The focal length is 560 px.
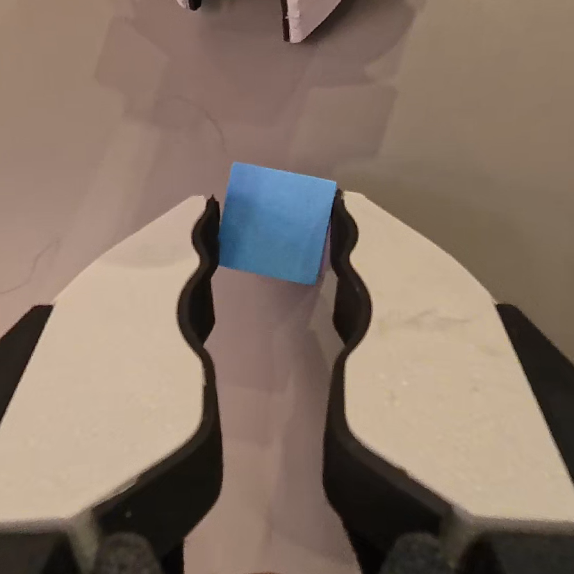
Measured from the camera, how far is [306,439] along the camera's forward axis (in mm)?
184

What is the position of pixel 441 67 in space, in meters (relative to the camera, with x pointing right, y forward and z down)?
(0.048, 0.171, -0.069)

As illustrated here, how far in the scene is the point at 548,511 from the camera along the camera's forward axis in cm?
6.5

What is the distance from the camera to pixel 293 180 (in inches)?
5.02

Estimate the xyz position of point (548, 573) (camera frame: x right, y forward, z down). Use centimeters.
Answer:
(2.7, 6.0, 2.9)

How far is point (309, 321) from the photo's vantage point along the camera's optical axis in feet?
0.596

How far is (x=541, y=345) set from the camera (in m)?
0.087

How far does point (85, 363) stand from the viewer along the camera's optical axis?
0.082 m

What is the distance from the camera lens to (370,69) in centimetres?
17.4

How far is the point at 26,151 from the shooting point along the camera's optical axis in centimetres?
19.1

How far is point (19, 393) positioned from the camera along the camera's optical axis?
7.7 centimetres
